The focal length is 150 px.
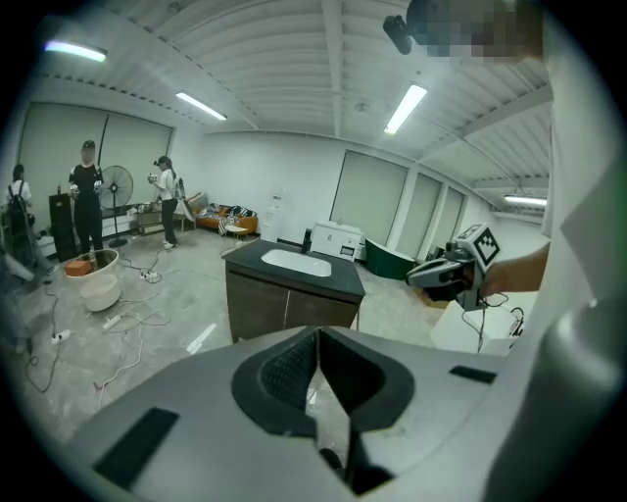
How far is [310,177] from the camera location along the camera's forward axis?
326.7 cm

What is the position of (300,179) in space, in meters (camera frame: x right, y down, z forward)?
(-0.364, -1.684, 3.302)

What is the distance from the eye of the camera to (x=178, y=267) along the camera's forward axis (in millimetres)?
1670

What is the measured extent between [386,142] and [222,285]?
158.85 inches

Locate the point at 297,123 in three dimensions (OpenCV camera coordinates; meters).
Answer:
(-0.412, -2.890, 2.714)

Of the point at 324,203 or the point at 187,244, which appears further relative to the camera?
the point at 324,203

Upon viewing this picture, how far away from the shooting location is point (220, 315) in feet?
4.015

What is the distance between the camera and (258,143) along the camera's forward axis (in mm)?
3123

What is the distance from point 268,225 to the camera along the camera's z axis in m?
3.298

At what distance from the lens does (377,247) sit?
116.85 inches

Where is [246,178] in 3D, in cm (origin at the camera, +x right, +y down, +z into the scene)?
(-179.6, -186.5, 341.1)

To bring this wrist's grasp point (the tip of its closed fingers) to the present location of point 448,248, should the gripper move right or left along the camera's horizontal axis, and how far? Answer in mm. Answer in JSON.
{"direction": "right", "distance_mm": 272}

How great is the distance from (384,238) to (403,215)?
0.734m

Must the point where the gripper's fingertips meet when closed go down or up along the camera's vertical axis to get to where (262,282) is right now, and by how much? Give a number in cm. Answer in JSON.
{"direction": "down", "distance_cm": 12.4}

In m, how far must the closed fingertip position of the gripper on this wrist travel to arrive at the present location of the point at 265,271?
0.694

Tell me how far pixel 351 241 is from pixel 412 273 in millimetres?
2931

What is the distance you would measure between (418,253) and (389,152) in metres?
2.652

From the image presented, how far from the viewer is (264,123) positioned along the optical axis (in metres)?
2.810

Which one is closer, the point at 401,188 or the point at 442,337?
the point at 442,337

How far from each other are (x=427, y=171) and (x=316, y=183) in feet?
8.989

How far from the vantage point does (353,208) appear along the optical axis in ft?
11.137

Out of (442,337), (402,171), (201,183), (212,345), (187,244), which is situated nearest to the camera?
(212,345)

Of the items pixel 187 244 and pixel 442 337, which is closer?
pixel 442 337

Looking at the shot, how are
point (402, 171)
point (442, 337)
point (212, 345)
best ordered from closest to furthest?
point (212, 345)
point (442, 337)
point (402, 171)

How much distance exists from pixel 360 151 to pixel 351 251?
2.344m

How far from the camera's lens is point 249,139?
3107 mm

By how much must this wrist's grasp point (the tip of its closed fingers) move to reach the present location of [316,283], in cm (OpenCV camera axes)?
(-0.1, 11.8, 63.5)
